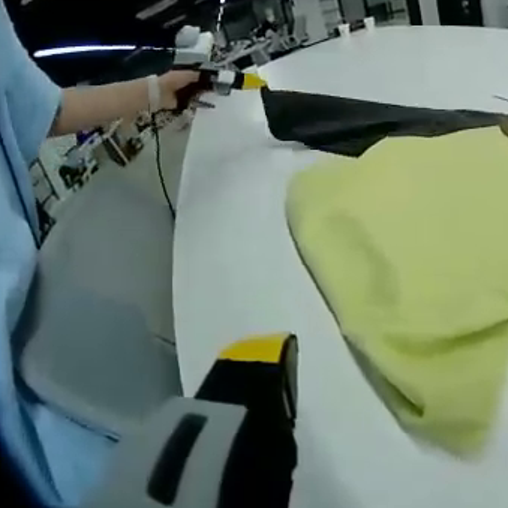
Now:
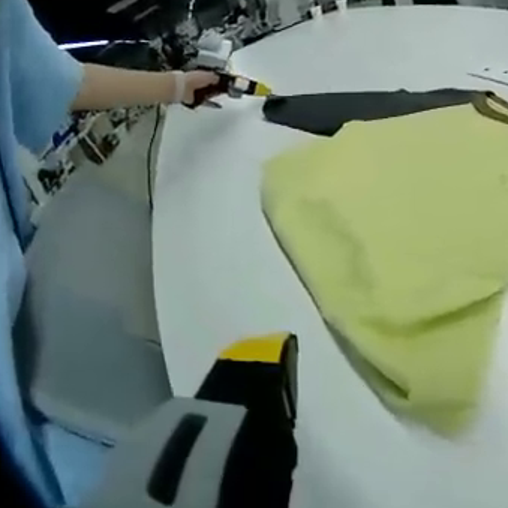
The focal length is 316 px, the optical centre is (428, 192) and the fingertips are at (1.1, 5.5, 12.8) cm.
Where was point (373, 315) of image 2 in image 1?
[393, 332]
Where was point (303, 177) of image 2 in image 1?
[330, 193]
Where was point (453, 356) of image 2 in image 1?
[471, 377]
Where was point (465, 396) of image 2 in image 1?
[480, 416]
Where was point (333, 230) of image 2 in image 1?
[358, 246]
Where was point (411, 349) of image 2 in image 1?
[429, 368]
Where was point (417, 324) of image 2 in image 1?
[437, 343]
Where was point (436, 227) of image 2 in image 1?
[461, 248]
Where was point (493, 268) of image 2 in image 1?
out of view
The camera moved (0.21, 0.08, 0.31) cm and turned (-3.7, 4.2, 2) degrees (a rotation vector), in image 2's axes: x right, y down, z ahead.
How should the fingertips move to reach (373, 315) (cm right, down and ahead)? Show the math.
Match in image 1: (393, 332)
Lens distortion: too large to triangulate
Depth: about 19.8 cm
Right of the camera: about -3.6 cm
Down from the camera: about 8.3 cm
Offset = (right, down, depth) - fingertips = (-3.6, 8.3, 19.8) - (1.1, 5.5, 12.8) = (-4.7, 2.8, 7.0) cm
Is that point where the fingertips would close? no
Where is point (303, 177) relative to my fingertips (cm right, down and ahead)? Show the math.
Match in image 1: (330, 193)
Lens distortion: small
Corrected for the turn = (330, 193) rotated by (3.7, -4.2, -2) degrees = (304, 176)
Disparity in x = 304 - 303 = 1 px, too small to triangulate
Depth: about 30.9 cm
Right of the camera: about -12.9 cm
Down from the camera: about -1.5 cm
Offset = (right, down, depth) - fingertips = (-12.9, -1.5, 30.9) - (1.1, 5.5, 12.8) = (-14.0, -7.0, 18.1) cm
Is that point where the fingertips would close? no
